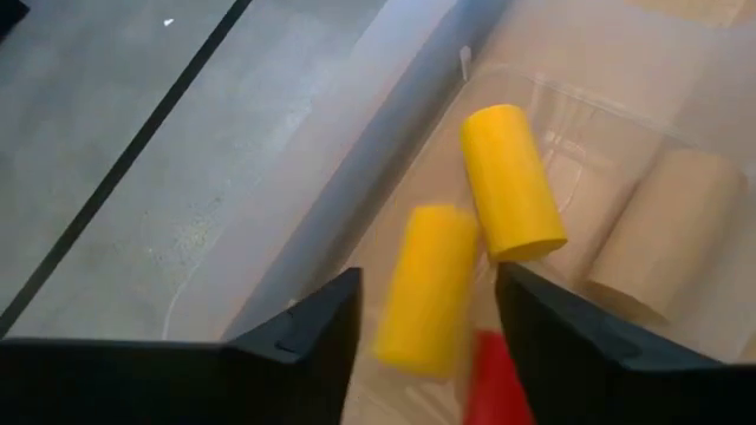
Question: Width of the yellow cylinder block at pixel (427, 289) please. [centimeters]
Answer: roughly 3.0 centimeters

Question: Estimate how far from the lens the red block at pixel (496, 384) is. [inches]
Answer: The red block at pixel (496, 384) sits about 5.3 inches away.

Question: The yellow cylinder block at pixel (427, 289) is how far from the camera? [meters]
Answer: It's about 0.136 meters away.

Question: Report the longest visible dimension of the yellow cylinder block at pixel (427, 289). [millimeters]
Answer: It measures roughly 63 millimeters.

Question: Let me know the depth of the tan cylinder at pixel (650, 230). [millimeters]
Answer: 143 millimeters from the camera.

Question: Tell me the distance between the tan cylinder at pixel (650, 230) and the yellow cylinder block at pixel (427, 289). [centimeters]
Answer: It's about 8.8 centimeters.

